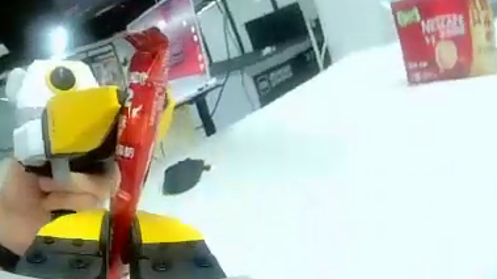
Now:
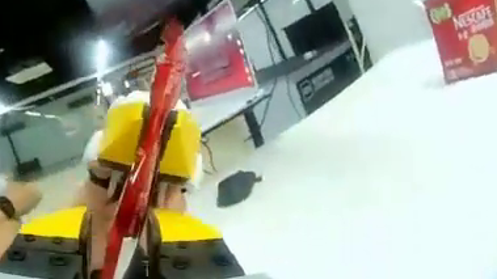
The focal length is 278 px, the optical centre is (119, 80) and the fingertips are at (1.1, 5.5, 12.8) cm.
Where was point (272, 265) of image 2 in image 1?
[232, 255]
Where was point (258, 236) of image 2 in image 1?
[207, 224]
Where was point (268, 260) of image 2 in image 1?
[226, 249]
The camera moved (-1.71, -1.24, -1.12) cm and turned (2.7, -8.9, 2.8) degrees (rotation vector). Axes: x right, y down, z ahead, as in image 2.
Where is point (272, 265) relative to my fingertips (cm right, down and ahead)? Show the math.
Match in image 1: (232, 255)
Lens distortion: too large to triangulate
Depth ≈ 20.6 cm
Right of the camera ≈ 15.7 cm
Down from the camera ≈ 19.0 cm
Offset = (right, down, depth) − fingertips = (15.7, 19.0, 20.6) − (1.1, 5.5, 12.8) = (14.6, 13.5, 7.8) cm
Would the fingertips close on that exact spot? no
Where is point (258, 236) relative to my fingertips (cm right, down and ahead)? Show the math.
Match in image 1: (207, 224)
Lens distortion: too large to triangulate
Depth ≈ 27.3 cm
Right of the camera ≈ 17.3 cm
Down from the camera ≈ 19.4 cm
Offset = (right, down, depth) − fingertips = (17.3, 19.4, 27.3) − (1.1, 5.5, 12.8) = (16.2, 13.9, 14.5) cm
Would the fingertips close on that exact spot? no
